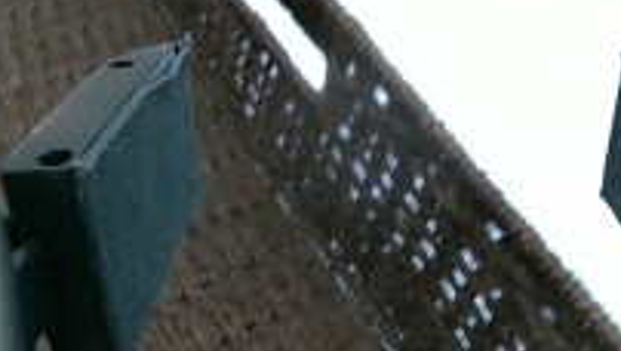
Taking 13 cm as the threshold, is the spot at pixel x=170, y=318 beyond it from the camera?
Yes.
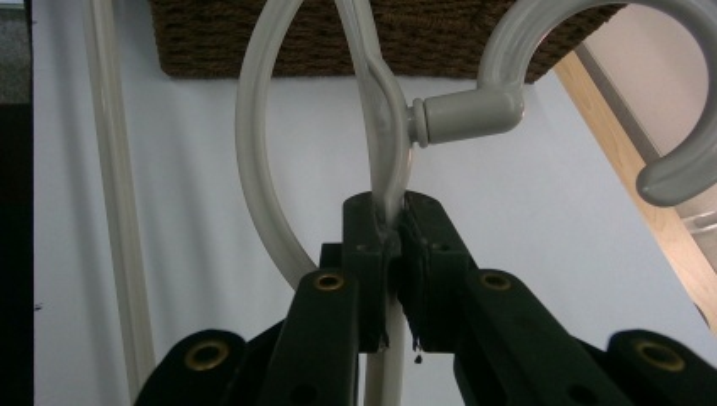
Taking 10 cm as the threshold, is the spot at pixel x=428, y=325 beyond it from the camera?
No.
